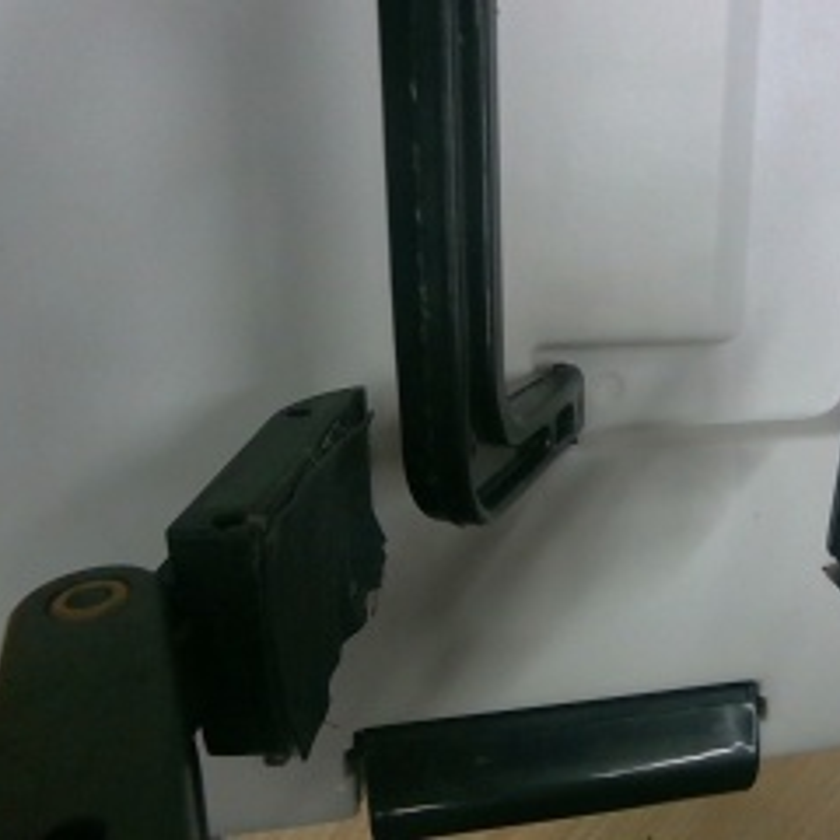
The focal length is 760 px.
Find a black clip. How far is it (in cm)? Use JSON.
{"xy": [554, 771], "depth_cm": 12.7}
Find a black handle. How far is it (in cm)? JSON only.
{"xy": [449, 264], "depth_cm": 5.9}
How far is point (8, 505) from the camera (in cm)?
10.7
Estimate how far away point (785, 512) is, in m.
0.127
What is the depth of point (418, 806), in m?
0.124
